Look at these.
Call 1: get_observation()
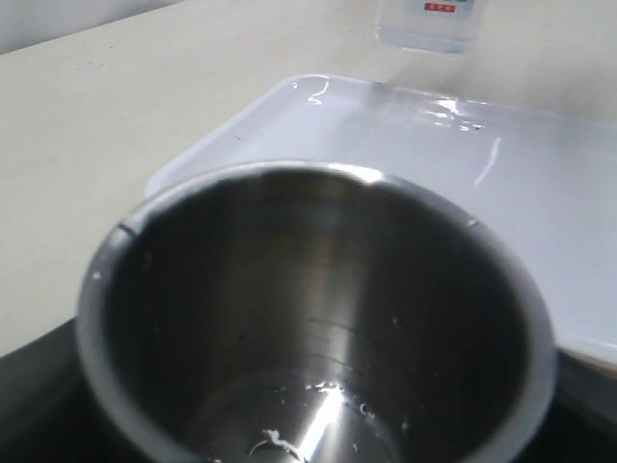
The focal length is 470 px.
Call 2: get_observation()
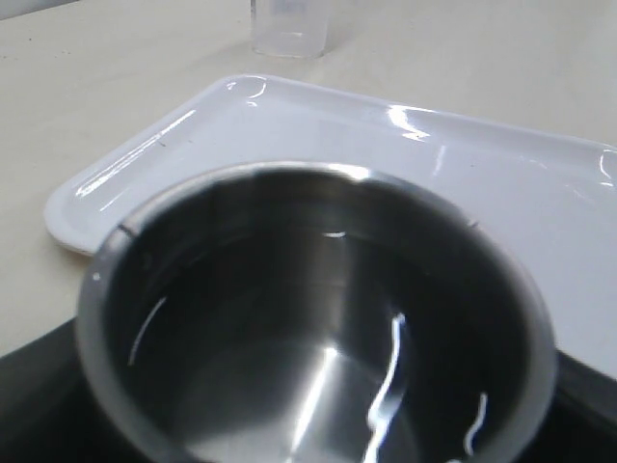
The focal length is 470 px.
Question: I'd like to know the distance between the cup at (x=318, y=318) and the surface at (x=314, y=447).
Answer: 2.8 centimetres

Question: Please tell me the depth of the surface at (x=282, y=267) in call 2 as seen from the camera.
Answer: 11.4 centimetres

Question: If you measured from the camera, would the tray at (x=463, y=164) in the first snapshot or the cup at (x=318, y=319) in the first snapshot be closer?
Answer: The cup

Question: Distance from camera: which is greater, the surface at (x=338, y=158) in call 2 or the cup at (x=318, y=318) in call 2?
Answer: The surface at (x=338, y=158) in call 2

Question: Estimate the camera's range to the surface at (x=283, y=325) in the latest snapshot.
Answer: 11.7 centimetres

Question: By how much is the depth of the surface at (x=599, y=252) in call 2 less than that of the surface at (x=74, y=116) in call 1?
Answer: 9.7 centimetres

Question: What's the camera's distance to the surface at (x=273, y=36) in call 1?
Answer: 45.6 centimetres

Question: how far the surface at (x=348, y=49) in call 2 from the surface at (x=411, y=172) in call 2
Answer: 20.3 centimetres

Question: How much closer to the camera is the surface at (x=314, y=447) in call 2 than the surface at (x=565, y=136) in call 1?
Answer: 18.1 centimetres

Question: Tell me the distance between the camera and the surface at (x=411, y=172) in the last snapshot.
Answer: 25.2 centimetres

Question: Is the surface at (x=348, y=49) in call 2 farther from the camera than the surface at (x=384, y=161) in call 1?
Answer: Yes

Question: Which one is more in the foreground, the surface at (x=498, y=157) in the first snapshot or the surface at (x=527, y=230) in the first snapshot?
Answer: The surface at (x=527, y=230) in the first snapshot

